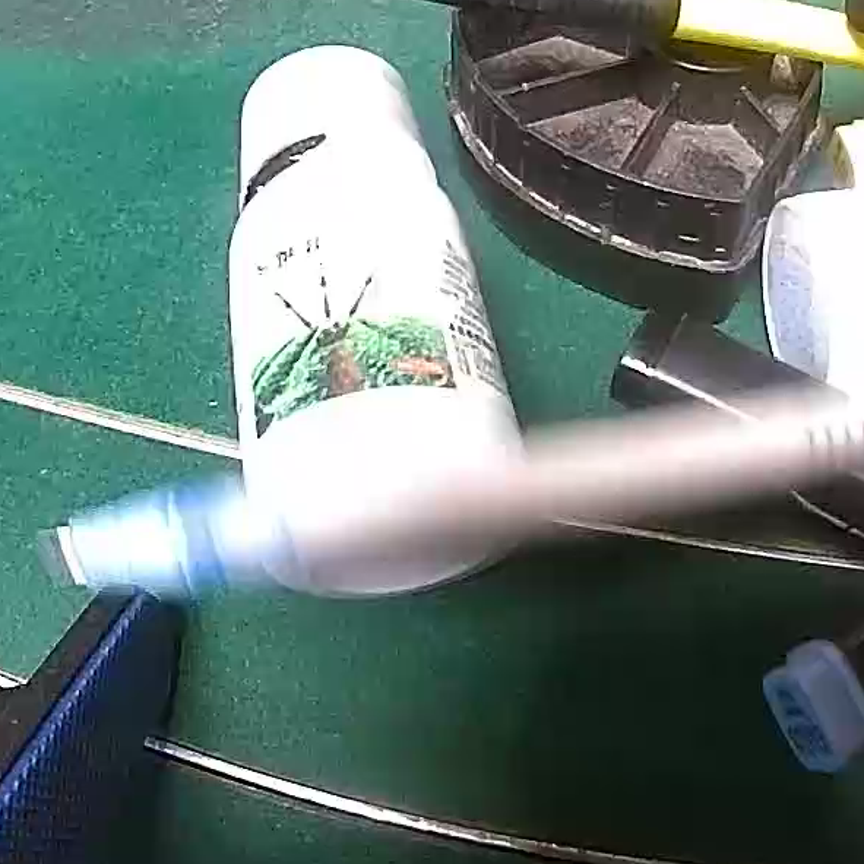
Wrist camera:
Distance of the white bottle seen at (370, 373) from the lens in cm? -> About 9.6 centimetres
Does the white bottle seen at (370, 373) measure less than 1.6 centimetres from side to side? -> No
